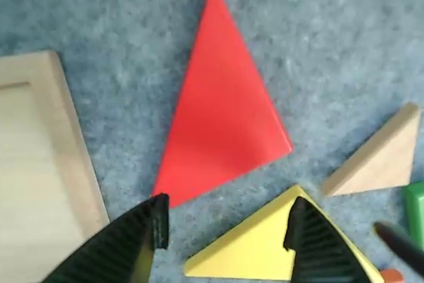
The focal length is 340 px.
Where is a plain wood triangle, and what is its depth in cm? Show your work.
Pixel: (379, 161)
Opposite edges: (364, 143), (403, 185)
Size in pixels = sqrt((403 - 364)**2 + (185 - 143)**2) = 57 px
Real size ~ 2.4 cm
Distance = focal length * real size / size in pixels = 340 * 2.4 / 57 = 14.3 cm
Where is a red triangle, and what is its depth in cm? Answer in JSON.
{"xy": [224, 110], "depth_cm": 13.0}
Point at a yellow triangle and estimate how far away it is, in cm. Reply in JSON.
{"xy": [273, 250], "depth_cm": 15.5}
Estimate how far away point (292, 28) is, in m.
0.123
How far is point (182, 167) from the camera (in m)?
0.141
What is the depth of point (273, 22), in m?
0.122
